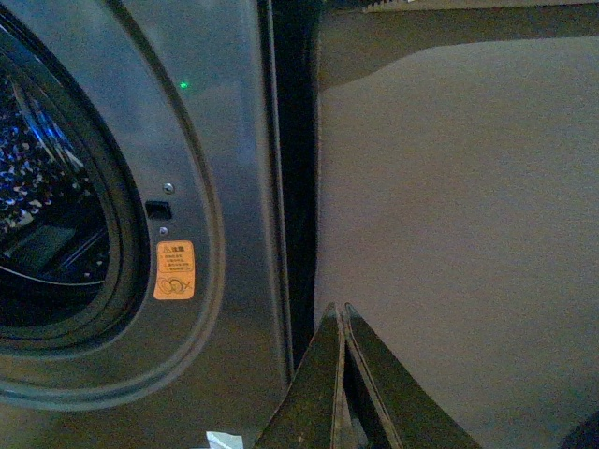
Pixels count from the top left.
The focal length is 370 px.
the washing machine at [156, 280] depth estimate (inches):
11.5
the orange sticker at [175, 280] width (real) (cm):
3.0
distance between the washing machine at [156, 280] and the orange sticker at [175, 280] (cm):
1.6
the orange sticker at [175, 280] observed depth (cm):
28.8
